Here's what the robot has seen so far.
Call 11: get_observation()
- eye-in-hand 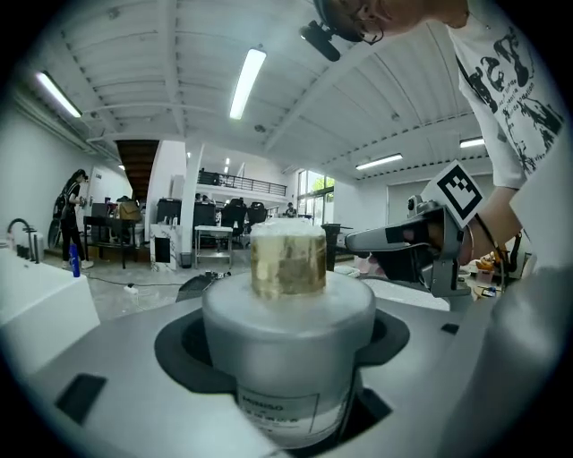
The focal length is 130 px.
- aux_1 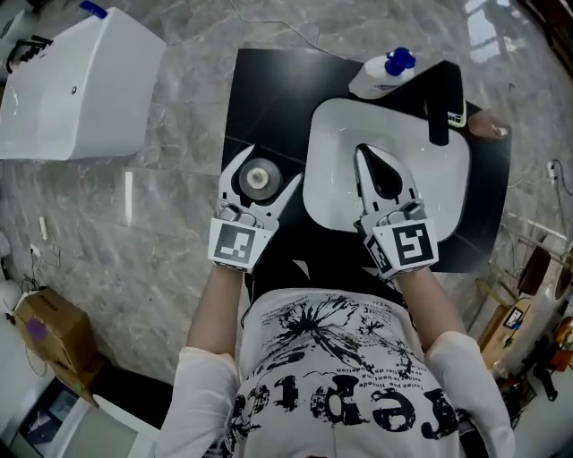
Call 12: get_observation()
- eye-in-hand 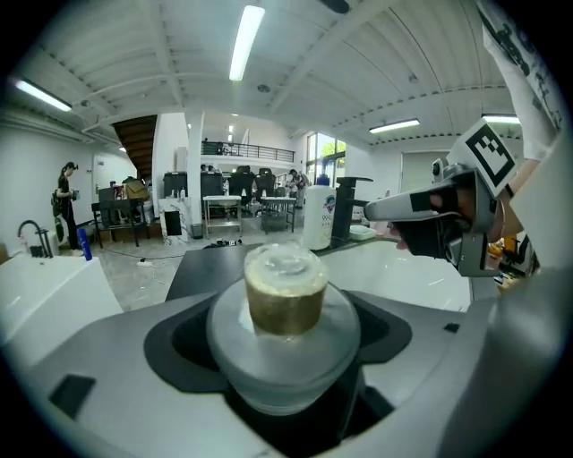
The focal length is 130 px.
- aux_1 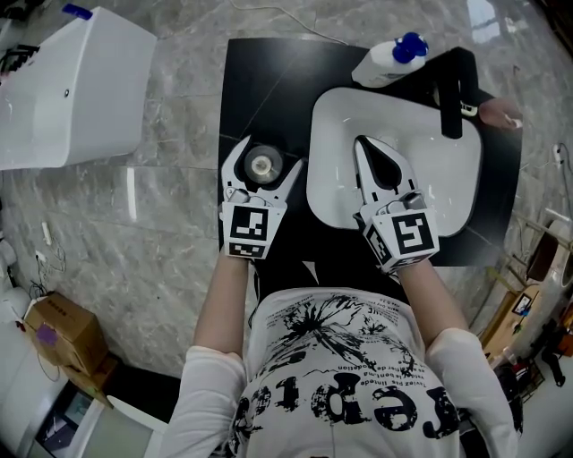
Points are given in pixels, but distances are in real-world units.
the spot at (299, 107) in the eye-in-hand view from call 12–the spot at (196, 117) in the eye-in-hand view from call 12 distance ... 2.43 meters
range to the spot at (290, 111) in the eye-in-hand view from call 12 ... 2.92 meters
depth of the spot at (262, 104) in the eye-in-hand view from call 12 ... 2.63 meters
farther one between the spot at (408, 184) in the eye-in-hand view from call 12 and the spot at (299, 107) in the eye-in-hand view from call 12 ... The spot at (408, 184) in the eye-in-hand view from call 12
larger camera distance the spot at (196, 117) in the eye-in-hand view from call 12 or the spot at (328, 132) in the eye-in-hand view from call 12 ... The spot at (328, 132) in the eye-in-hand view from call 12
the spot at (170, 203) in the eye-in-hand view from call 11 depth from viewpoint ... 2.46 meters
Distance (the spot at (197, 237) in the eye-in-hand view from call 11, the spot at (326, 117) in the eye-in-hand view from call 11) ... 3.64 meters
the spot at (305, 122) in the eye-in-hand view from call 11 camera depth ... 2.36 meters
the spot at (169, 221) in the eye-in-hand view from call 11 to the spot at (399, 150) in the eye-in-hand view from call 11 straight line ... 5.61 meters
